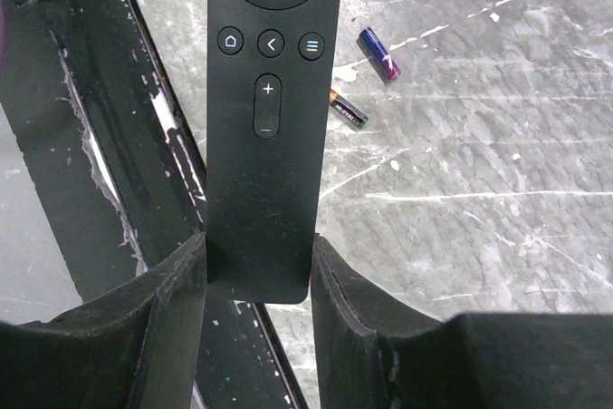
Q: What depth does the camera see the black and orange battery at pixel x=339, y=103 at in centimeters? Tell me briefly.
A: Roughly 29.5cm from the viewpoint.
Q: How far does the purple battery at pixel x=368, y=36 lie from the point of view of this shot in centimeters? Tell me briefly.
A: About 29.7cm from the camera.
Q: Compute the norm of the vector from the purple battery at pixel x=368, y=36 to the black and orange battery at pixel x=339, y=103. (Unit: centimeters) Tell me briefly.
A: approx 5.7cm
